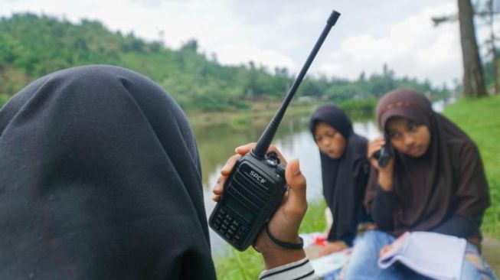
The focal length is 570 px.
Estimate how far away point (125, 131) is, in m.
1.289
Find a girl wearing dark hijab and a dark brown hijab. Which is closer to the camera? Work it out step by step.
Girl wearing dark hijab: pixel (340, 174), depth ≈ 283.0 cm
Dark brown hijab: pixel (433, 170), depth ≈ 239.4 cm
Comparison: 239.4 < 283.0
Closer: dark brown hijab
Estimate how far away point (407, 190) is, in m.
2.495
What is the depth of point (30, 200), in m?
1.232
